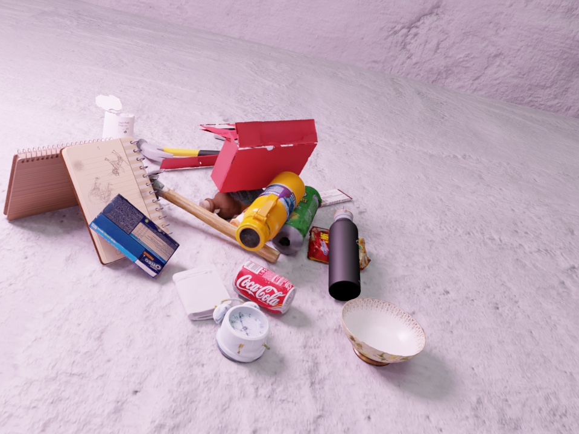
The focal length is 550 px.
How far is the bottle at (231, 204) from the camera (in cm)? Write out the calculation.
Edges: (199, 202), (258, 196)
Real size parallel to the image plane ~ 13.2 cm
Apparent size = sqrt((258 - 199)**2 + (202 - 196)**2) = 59 px
Distance = focal length * real size / apparent size = 550 * 13.2 / 59 = 123.1 cm
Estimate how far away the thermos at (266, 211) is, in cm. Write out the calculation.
Edges: (301, 179), (238, 243)
Real size parallel to the image plane ~ 18.2 cm
Apparent size = sqrt((301 - 238)**2 + (243 - 179)**2) = 90 px
Distance = focal length * real size / apparent size = 550 * 18.2 / 90 = 111.2 cm
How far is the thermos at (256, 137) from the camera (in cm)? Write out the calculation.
Edges: (204, 130), (298, 127)
Real size parallel to the image plane ~ 27.8 cm
Apparent size = sqrt((298 - 204)**2 + (130 - 127)**2) = 94 px
Distance = focal length * real size / apparent size = 550 * 27.8 / 94 = 162.7 cm
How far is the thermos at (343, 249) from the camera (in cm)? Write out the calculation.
Edges: (343, 209), (344, 301)
Real size parallel to the image plane ~ 18.8 cm
Apparent size = sqrt((344 - 343)**2 + (301 - 209)**2) = 92 px
Distance = focal length * real size / apparent size = 550 * 18.8 / 92 = 112.4 cm
